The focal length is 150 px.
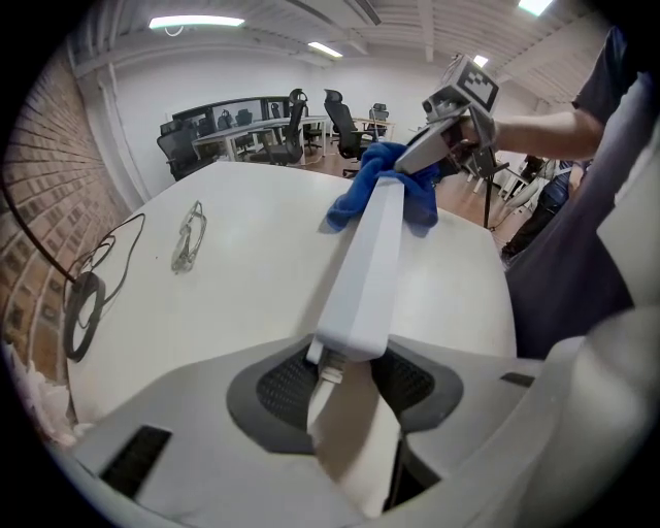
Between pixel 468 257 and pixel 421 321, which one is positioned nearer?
pixel 421 321

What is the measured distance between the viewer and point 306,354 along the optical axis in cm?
7.3

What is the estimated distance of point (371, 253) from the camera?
100 millimetres

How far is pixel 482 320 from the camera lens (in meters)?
0.12

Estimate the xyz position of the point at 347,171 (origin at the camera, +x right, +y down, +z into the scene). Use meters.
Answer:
(0.061, -1.309, 2.180)

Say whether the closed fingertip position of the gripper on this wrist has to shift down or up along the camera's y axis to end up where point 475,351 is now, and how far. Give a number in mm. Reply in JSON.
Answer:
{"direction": "down", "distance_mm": 31}

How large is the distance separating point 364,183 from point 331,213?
0.06 metres

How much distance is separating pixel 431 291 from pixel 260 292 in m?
0.17

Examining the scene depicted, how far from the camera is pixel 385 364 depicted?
0.07 metres

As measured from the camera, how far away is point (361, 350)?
6.7 cm

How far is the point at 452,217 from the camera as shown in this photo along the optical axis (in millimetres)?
238

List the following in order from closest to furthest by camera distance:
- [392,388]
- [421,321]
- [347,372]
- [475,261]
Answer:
[392,388] → [347,372] → [421,321] → [475,261]

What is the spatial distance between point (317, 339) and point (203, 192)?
391 millimetres

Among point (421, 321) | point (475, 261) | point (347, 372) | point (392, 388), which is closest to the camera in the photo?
point (392, 388)

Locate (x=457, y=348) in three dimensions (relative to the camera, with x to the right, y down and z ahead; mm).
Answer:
(99, 79, 106)

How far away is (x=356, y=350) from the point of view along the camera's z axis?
69mm

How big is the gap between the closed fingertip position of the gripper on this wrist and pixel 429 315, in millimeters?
72

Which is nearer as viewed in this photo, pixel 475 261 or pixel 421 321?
pixel 421 321

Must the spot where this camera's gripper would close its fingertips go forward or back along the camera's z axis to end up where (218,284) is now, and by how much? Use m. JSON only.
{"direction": "forward", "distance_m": 0.021}

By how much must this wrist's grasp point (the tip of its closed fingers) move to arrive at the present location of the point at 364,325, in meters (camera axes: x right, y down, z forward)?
(0.003, -0.020, -0.037)

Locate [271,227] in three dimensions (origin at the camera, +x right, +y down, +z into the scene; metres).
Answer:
(-0.092, -0.040, 0.189)

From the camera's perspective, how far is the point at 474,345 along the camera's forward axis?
0.10 metres

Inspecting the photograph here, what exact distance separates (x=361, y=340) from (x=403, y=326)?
6.9cm

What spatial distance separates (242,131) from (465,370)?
2403 millimetres

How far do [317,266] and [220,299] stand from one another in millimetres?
100

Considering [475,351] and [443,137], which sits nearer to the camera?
[475,351]

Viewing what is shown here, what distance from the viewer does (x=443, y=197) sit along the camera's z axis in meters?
2.23
